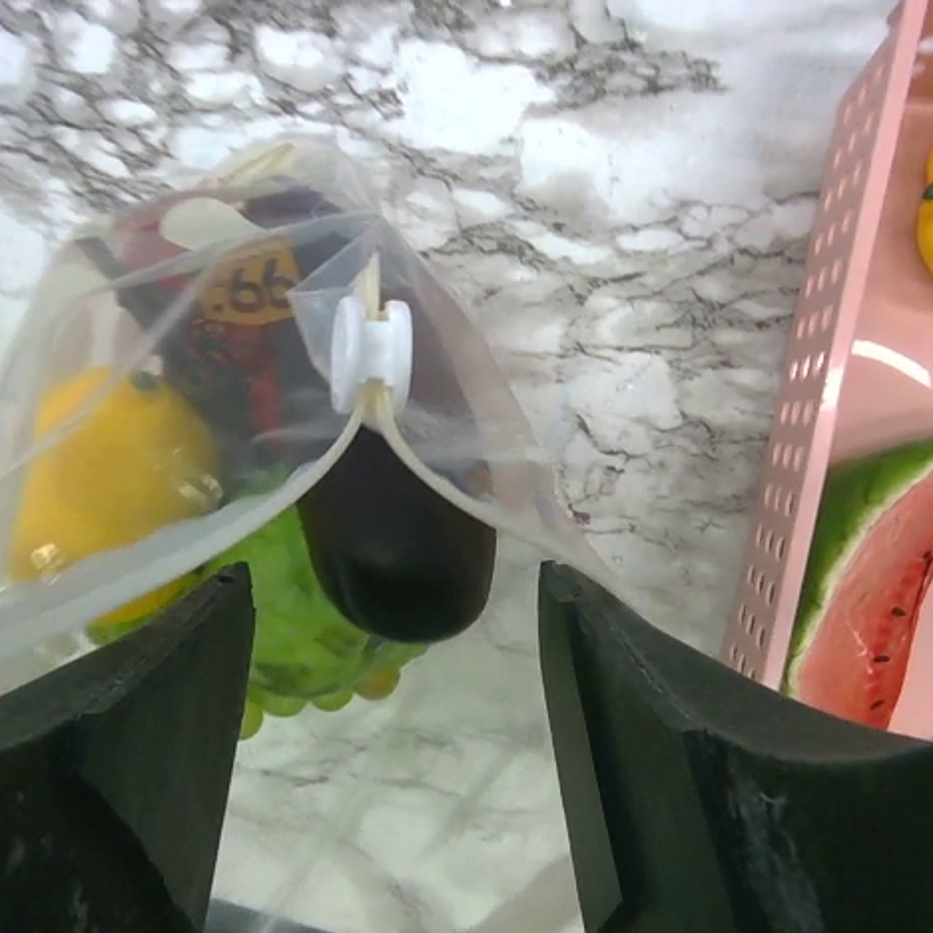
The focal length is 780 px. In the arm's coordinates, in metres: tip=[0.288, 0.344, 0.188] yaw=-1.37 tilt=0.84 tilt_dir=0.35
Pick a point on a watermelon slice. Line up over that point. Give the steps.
Watermelon slice: at (896, 507)
Spot straight below the gripper: (412, 576)
Gap right in the picture ≈ 0.140 m
Gap up in the picture ≈ 0.004 m
Picture right, in the arm's axes = (cos(yaw), sin(yaw)) = (cos(-1.37), sin(-1.37)) = (0.199, -0.980)
Picture up, in the arm's axes = (-sin(yaw), cos(yaw)) = (0.980, 0.199)
Move = gap right × picture right + gap up × picture up = 0.140 × (0.199, -0.980) + 0.004 × (0.980, 0.199) = (0.032, -0.136) m
Target = tip + move = (0.288, 0.344) + (0.032, -0.136) = (0.320, 0.208) m
Distance to move = √(0.032² + (-0.136)²) = 0.140 m
Already lined up (within 0.02 m)? 0.140 ≥ 0.02, so no
